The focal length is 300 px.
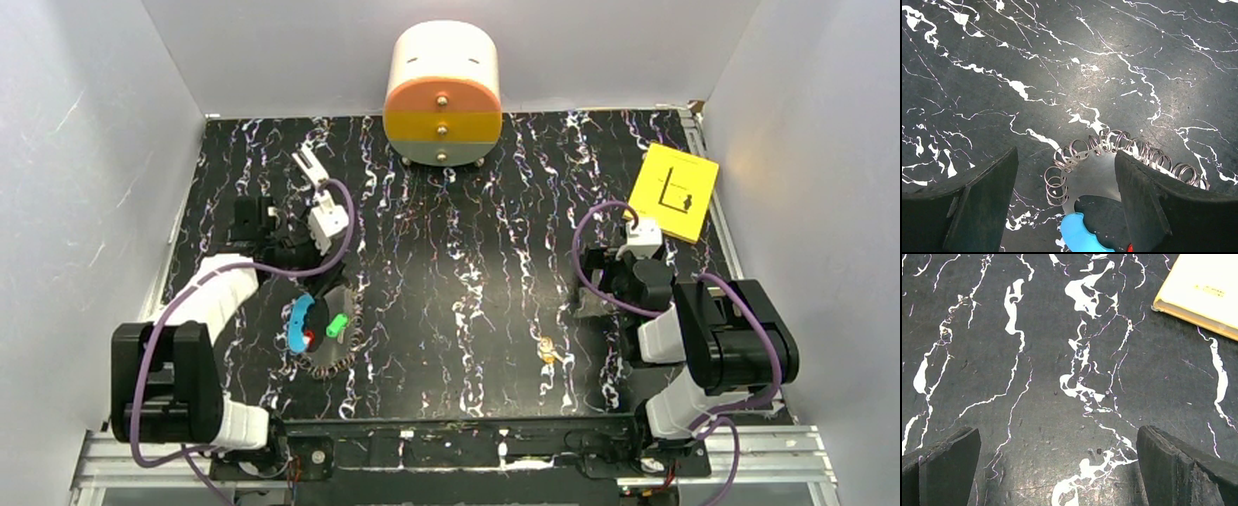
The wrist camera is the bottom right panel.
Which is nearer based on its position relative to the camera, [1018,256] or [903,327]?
[903,327]

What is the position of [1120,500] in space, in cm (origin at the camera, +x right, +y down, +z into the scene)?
(2.8, 6.6, 16.2)

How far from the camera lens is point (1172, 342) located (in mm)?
208

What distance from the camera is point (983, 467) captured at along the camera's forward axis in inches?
6.75

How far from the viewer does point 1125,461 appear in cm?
17.2

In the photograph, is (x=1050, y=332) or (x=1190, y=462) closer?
(x=1190, y=462)

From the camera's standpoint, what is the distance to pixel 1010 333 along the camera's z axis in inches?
8.44

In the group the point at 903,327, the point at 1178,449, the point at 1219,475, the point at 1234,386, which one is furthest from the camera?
the point at 903,327

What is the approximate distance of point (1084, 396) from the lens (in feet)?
0.625

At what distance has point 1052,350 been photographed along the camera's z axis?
0.679 ft

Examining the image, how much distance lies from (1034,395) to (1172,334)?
105 mm

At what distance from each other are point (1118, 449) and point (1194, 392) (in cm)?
6.2

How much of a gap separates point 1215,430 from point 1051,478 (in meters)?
0.102

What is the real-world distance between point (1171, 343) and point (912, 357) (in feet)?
0.589

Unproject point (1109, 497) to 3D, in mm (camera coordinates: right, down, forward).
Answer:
(22, 65, 163)

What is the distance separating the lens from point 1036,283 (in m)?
0.235

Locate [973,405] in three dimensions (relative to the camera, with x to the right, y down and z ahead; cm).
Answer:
(-6.1, 1.7, 18.9)

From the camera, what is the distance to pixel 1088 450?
0.574 feet

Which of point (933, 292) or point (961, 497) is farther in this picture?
point (933, 292)

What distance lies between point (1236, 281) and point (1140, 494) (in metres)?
0.161

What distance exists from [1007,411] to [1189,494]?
12.2 centimetres

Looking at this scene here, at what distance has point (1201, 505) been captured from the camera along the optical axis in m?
0.086

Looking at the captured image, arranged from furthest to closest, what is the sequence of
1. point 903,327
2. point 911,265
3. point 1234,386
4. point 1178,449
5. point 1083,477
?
point 911,265
point 903,327
point 1234,386
point 1083,477
point 1178,449
